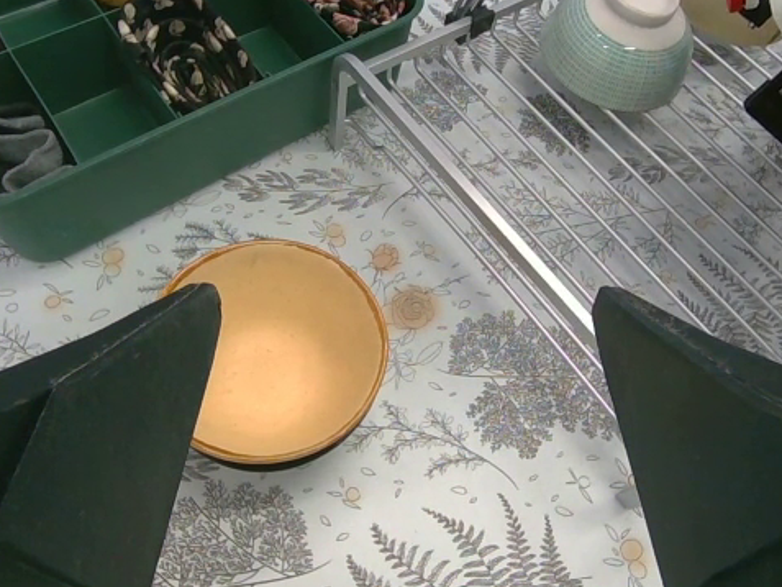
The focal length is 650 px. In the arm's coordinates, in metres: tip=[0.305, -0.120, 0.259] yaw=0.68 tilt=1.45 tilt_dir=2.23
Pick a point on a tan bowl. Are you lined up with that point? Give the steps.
Tan bowl: pixel (302, 345)
Where the gripper would land, going straight down: (344, 490)
Error right in the image ≈ -0.027 m
Error up in the image ≈ 0.053 m
Image right, in the arm's axes = (cos(yaw), sin(yaw)) = (cos(0.68), sin(0.68)) = (0.778, 0.629)
Image up, in the arm's axes = (-sin(yaw), cos(yaw)) = (-0.629, 0.778)
Move = error right × image right + error up × image up = -0.027 × (0.778, 0.629) + 0.053 × (-0.629, 0.778) = (-0.054, 0.024) m
New position = tip + move = (0.305, -0.120) + (-0.054, 0.024) = (0.251, -0.096) m
Length of the move = √((-0.054)² + 0.024²) = 0.059 m
Lined up (within 0.02 m)? 0.059 ≥ 0.02, so no
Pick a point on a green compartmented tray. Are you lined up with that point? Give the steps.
Green compartmented tray: pixel (141, 156)
Where the gripper would land, going straight down: (344, 490)
Error right in the image ≈ -0.123 m
Error up in the image ≈ 0.152 m
Image right, in the arm's axes = (cos(yaw), sin(yaw)) = (cos(0.68), sin(0.68)) = (0.778, 0.629)
Image up, in the arm's axes = (-sin(yaw), cos(yaw)) = (-0.629, 0.778)
Move = error right × image right + error up × image up = -0.123 × (0.778, 0.629) + 0.152 × (-0.629, 0.778) = (-0.191, 0.041) m
New position = tip + move = (0.305, -0.120) + (-0.191, 0.041) = (0.114, -0.079) m
Length of the move = √((-0.191)² + 0.041²) = 0.195 m
Lined up (within 0.02 m)? 0.195 ≥ 0.02, so no
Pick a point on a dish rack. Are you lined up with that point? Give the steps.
Dish rack: pixel (677, 205)
Where the gripper would land, going straight down: (344, 490)
Error right in the image ≈ 0.233 m
Error up in the image ≈ 0.200 m
Image right, in the arm's axes = (cos(yaw), sin(yaw)) = (cos(0.68), sin(0.68)) = (0.778, 0.629)
Image up, in the arm's axes = (-sin(yaw), cos(yaw)) = (-0.629, 0.778)
Move = error right × image right + error up × image up = 0.233 × (0.778, 0.629) + 0.200 × (-0.629, 0.778) = (0.055, 0.302) m
New position = tip + move = (0.305, -0.120) + (0.055, 0.302) = (0.360, 0.182) m
Length of the move = √(0.055² + 0.302²) = 0.307 m
Lined up (within 0.02 m)? 0.307 ≥ 0.02, so no
